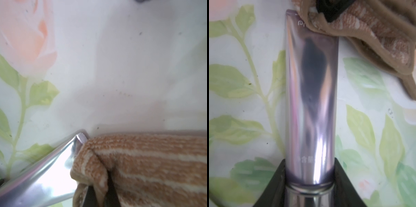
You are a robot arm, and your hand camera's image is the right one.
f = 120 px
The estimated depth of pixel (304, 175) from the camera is 0.073 m.
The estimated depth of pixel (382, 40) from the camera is 0.099 m.
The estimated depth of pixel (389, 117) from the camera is 0.113 m.
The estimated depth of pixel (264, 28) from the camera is 0.105 m.
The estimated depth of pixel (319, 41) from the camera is 0.090 m.
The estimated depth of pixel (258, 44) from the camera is 0.103 m.
